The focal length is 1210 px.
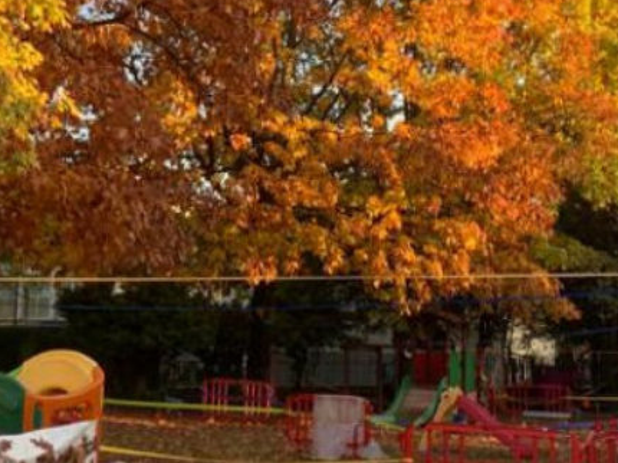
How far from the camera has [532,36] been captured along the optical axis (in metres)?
22.7

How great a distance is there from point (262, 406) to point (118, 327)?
6.03 m

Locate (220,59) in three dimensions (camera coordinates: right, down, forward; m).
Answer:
(-1.22, -2.37, 16.54)

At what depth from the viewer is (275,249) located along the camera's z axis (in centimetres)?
2043

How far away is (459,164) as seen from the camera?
2001cm

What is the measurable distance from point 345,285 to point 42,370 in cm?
1999

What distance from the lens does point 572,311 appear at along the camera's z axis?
25.2 m

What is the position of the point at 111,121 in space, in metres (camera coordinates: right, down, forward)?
(-2.31, -1.29, 14.00)

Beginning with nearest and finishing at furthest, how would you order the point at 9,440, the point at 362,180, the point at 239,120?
the point at 9,440, the point at 239,120, the point at 362,180

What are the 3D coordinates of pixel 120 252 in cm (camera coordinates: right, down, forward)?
(-218, 24, 1384)

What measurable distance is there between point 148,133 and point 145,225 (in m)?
1.15

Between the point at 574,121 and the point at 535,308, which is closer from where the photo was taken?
the point at 574,121

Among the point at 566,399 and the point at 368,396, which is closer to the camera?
the point at 566,399

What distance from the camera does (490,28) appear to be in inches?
811

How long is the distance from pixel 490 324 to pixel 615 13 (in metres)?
9.56

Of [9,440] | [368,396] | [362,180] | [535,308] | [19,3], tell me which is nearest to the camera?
[9,440]

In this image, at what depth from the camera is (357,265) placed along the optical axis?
20750 mm

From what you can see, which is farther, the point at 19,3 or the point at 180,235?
the point at 180,235

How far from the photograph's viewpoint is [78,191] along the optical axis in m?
13.5

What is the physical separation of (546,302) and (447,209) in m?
4.97

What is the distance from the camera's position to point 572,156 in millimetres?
22200

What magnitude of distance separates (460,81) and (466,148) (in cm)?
145

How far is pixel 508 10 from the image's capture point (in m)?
20.8
